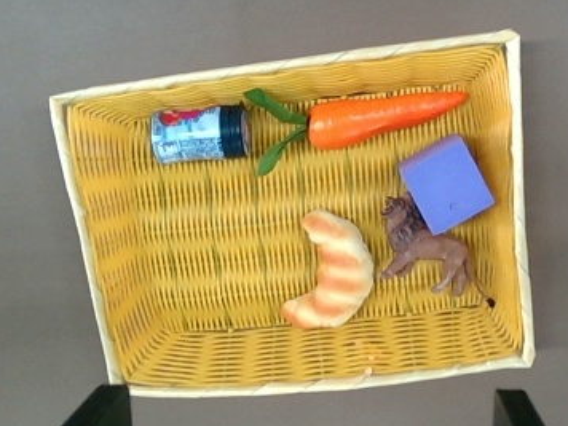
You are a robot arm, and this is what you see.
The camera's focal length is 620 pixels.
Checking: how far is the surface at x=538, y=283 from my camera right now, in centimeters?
About 57.4 cm.
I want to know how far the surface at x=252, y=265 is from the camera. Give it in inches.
About 24.1 in.
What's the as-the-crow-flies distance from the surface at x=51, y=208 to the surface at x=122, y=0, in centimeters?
I'd say 21.3 cm.
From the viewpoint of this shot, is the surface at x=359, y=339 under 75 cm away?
yep
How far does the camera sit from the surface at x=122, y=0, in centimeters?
Approximately 57.5 cm.
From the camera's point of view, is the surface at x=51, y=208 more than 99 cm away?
nope
